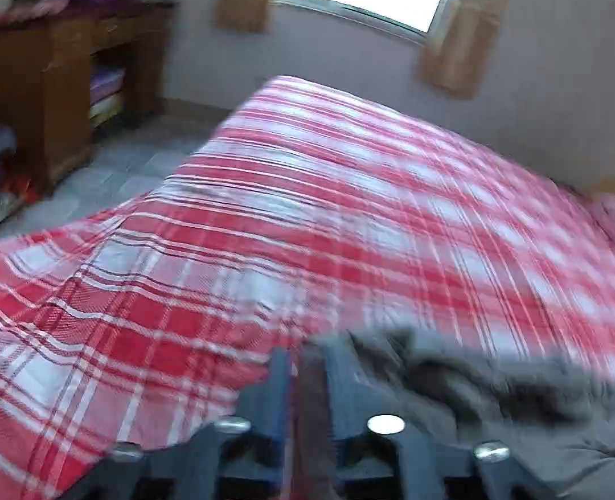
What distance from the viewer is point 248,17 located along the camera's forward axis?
1635 millimetres

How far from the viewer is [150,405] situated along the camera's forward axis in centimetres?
23.1

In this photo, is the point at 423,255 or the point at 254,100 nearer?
the point at 423,255

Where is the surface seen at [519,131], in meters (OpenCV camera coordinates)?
(1.358, -0.780, 1.886)

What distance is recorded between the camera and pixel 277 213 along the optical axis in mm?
469

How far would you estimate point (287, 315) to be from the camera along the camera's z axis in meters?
0.342

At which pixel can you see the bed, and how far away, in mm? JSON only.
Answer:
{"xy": [357, 227], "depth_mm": 500}

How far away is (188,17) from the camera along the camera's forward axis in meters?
1.696

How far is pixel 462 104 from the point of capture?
1870 mm

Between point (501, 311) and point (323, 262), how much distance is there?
27.3cm

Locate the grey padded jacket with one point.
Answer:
[585,443]

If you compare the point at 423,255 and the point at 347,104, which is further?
the point at 347,104

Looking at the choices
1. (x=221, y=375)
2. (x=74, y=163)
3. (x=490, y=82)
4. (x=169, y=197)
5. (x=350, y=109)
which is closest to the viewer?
(x=221, y=375)

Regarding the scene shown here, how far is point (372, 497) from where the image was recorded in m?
0.066

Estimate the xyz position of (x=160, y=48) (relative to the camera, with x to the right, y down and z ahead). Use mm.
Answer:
(-854, -1197, 1703)

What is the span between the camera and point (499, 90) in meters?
1.766

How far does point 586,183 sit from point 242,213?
8.735 feet

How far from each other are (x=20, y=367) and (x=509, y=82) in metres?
2.390

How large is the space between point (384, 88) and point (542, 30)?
1.136 meters
